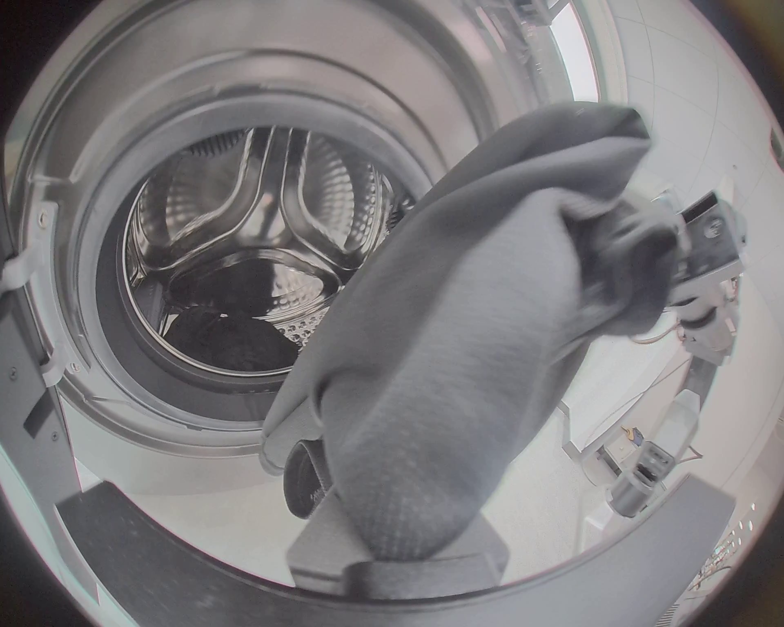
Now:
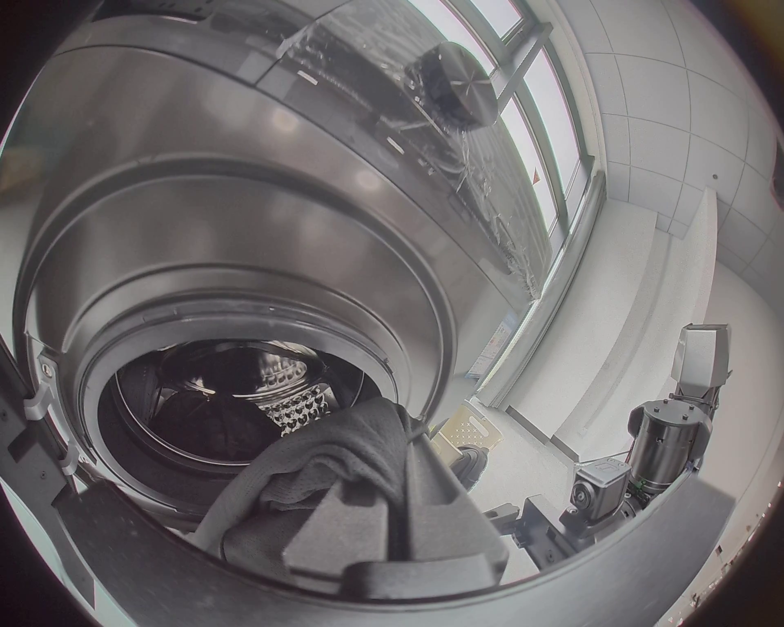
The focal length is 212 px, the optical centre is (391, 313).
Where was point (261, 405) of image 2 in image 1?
[276, 325]
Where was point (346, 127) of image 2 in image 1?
out of view
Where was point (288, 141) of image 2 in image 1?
out of view
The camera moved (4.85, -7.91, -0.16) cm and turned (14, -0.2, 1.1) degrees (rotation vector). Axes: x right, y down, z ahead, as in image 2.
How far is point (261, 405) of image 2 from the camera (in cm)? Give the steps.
In image 1: (276, 325)
Lens distortion: too large to triangulate
Estimated depth ~ 43.2 cm
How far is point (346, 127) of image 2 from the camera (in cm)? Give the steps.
In image 1: out of view, so can't triangulate
Estimated depth ~ 7.5 cm
